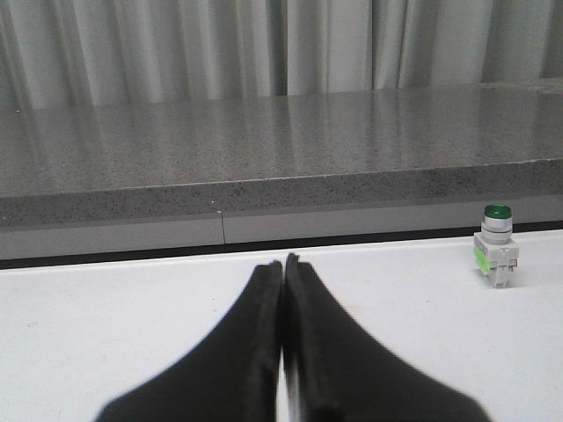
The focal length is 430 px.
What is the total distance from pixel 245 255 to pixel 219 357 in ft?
1.53

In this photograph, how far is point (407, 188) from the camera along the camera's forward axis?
20.28 inches

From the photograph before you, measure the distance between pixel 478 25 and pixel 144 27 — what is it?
31.51 inches

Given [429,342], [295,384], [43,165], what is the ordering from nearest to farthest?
[295,384] < [429,342] < [43,165]

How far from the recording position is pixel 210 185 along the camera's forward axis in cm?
50.8

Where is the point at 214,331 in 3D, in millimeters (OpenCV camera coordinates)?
(-13, 27, 83)

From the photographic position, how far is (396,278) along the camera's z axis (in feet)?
1.54

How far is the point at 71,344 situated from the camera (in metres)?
0.40

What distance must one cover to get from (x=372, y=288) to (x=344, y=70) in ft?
2.42

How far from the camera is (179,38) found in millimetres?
1060

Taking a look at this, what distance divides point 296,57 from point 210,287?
2.401 ft

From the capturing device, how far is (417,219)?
54.0cm

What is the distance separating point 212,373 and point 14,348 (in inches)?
16.68

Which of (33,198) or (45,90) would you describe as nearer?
(33,198)

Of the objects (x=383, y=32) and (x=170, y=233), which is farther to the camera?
(x=383, y=32)

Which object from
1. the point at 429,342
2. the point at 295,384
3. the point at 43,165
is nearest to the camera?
the point at 295,384

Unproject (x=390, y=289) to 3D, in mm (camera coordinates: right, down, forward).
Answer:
(112, 102, 451)

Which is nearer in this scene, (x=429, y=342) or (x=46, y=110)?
(x=429, y=342)

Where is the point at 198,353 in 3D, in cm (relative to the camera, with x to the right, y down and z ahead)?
(-1.4, 2.8, 7.4)

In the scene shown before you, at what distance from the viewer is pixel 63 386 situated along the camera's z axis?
0.35m

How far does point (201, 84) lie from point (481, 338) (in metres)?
0.90

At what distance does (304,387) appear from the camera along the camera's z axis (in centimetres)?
7.1

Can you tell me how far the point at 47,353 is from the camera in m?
0.39
